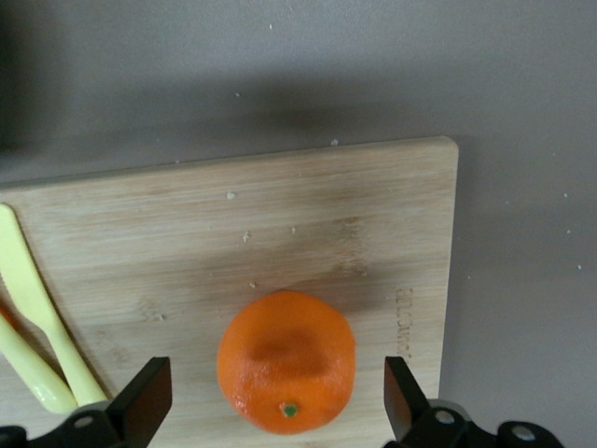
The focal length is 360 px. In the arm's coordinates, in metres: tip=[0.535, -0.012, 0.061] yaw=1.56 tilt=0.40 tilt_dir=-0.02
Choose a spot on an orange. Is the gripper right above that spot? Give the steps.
Orange: at (285, 362)
Spot straight below the gripper: (279, 354)
Gap right in the picture ≈ 0.003 m
Gap up in the picture ≈ -0.004 m
Picture right, in the arm's axes = (cos(yaw), sin(yaw)) = (cos(1.56), sin(1.56)) = (0.011, 1.000)
Picture up, in the arm's axes = (-sin(yaw), cos(yaw)) = (-1.000, 0.011)
Move = gap right · picture right + gap up · picture up = 0.003 · (0.011, 1.000) + (-0.004) · (-1.000, 0.011) = (0.004, 0.003) m
Target = tip + move = (0.535, -0.012) + (0.004, 0.003) = (0.539, -0.009) m
Length of the move = √(0.004² + 0.003²) = 0.005 m
Lined up (within 0.02 m)? 0.005 < 0.02, so yes
